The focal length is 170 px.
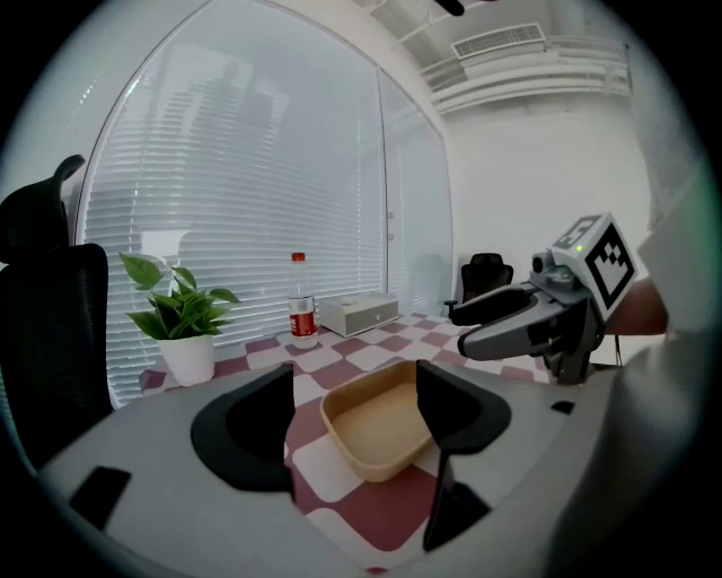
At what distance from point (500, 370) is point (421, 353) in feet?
0.521

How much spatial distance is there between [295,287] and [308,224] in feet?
0.867

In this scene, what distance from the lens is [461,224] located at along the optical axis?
1503 millimetres

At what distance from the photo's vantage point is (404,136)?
32.85 inches

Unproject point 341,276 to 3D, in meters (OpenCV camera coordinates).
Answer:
(-0.066, -0.039, 0.639)

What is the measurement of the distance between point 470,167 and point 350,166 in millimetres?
1552

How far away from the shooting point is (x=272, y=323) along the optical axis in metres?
0.468

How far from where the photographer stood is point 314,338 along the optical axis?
38.5 centimetres

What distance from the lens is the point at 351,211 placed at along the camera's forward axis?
2.105ft

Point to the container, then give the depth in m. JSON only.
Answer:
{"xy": [377, 429], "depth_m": 0.159}

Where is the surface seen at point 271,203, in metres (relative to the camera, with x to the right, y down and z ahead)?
(-0.254, -0.240, 0.435)

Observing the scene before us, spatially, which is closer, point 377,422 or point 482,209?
point 377,422

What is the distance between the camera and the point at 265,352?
344 millimetres

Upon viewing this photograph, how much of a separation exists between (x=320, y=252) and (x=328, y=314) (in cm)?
22.0

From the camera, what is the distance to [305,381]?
0.258 meters

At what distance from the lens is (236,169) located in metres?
0.348

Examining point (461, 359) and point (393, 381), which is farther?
point (461, 359)

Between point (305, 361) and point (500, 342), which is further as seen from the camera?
point (305, 361)
